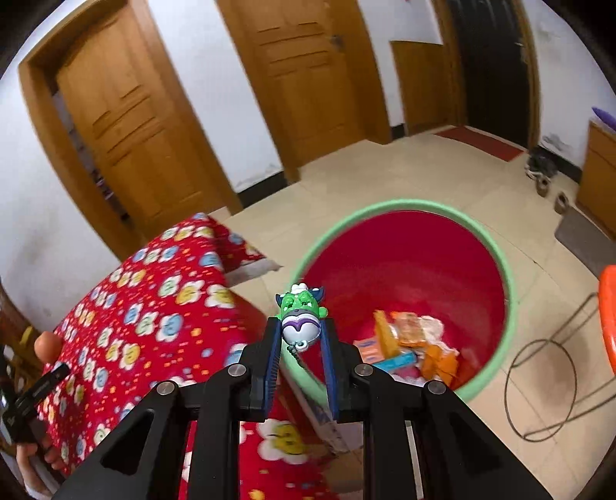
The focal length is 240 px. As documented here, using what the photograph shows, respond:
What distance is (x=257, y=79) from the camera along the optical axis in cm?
107.9

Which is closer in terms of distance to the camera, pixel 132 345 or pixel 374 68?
pixel 132 345

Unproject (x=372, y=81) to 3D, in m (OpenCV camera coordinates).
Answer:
(0.523, -1.380, 1.352)

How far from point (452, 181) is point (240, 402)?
150.5cm

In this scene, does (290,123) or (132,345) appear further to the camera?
(290,123)

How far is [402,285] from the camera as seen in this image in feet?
1.164

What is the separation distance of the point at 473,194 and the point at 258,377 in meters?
1.397

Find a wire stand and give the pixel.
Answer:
(546, 380)

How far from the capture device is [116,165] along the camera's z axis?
122.6cm

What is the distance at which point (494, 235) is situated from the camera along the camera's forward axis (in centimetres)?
79.8

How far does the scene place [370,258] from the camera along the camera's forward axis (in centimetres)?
31.9

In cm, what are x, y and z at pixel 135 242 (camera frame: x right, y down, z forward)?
(-130.3, -16.0, 151.1)

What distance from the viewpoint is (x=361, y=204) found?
121.9 cm

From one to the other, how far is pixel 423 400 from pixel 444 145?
2.068 metres

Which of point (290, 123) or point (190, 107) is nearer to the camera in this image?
point (190, 107)

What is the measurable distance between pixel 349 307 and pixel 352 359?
0.904 feet

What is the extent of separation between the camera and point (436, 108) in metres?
1.630

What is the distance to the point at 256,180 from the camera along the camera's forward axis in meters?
1.491

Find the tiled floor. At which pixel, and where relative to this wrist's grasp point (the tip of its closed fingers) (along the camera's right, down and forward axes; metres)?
(385, 180), offset (0.500, -0.542, 1.198)
